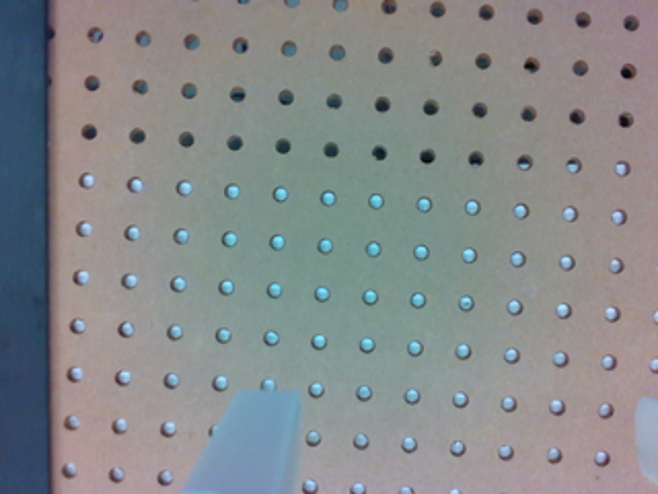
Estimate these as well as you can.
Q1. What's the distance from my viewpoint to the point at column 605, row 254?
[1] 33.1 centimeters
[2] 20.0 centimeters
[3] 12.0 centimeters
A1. [1] 33.1 centimeters

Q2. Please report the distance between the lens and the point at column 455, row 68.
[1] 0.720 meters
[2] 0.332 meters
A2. [2] 0.332 meters

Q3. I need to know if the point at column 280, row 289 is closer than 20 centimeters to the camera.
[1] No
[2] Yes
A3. [1] No

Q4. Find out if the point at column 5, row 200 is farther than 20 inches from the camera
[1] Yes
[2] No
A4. [2] No

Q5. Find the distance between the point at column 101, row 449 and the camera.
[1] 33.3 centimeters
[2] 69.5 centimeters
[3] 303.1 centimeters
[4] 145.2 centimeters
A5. [1] 33.3 centimeters

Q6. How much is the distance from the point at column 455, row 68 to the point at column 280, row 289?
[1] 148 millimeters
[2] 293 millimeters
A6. [1] 148 millimeters

